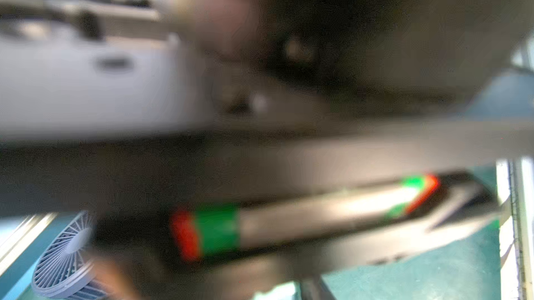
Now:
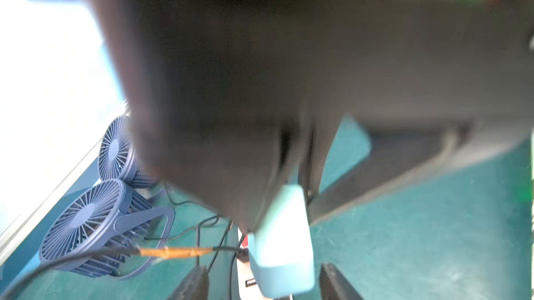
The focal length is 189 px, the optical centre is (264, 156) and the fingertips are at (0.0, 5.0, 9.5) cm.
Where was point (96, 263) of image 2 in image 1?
[90, 290]
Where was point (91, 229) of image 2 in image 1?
[82, 261]
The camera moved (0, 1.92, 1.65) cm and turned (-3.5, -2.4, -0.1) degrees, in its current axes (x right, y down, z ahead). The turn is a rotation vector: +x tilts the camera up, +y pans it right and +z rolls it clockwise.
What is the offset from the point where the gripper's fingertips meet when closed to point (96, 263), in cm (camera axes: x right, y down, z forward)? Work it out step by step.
Match in image 1: (90, 290)
Lens distortion: small, but non-square pixels can throw off triangulation
Estimated depth ≈ 23.8 cm
Right of the camera ≈ -21.3 cm
Down from the camera ≈ 12.6 cm
From the fingertips = (right, down, depth) - fingertips = (-21.3, 12.6, 23.8) - (0.0, 5.0, 9.5) = (-21.3, 7.6, 14.3) cm
Would the fingertips close on that exact spot? no
